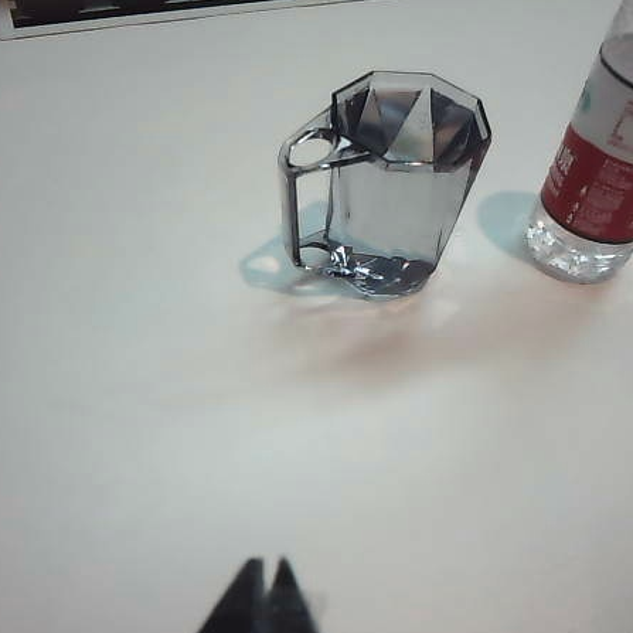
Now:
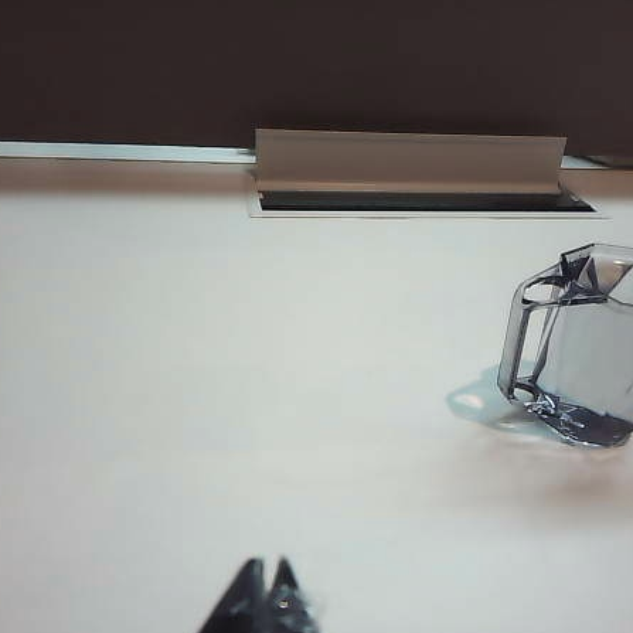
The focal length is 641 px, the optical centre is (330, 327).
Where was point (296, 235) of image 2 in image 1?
[60, 61]
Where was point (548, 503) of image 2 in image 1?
[340, 373]
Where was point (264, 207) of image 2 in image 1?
[16, 23]
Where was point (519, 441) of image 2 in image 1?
[315, 305]
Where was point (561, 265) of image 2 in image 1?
[330, 111]
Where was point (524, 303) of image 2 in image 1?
[289, 167]
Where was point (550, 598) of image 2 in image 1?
[334, 478]
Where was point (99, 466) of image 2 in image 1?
out of view
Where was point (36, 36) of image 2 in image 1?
out of view
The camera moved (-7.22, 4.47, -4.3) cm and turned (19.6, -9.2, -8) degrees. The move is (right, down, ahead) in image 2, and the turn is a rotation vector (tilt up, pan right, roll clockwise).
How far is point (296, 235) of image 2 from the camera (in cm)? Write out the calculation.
Same point in image 1: (60, 61)
Lens distortion: small
Without the rotation = (60, 61) rotated by (-19.6, 9.2, 8) degrees = (211, 277)
Parallax in x = 211 - 296 = -85 px
Pixels from centre = 211 - 330 = -119 px
Depth = (focal length * move right - pixels from centre * move ahead) / parallax = (641 * (-7.22) - (-119) * (-4.3)) / (-85) = (-4628.02 - 511.7) / (-85) = -5139.72 / (-85) = 60.5 cm
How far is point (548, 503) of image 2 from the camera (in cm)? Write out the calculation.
Same point in image 1: (340, 373)
Lens distortion: small
Without the rotation = (340, 373) rotated by (-19.6, 9.2, 8) degrees = (427, 620)
Parallax in x = 427 - 548 = -121 px
Pixels from centre = 427 - 330 = 97 px
Depth = (focal length * move right - pixels from centre * move ahead) / parallax = (641 * (-7.22) - 97 * (-4.3)) / (-121) = (-4628.02 - (-417.1)) / (-121) = -4210.92 / (-121) = 34.8 cm
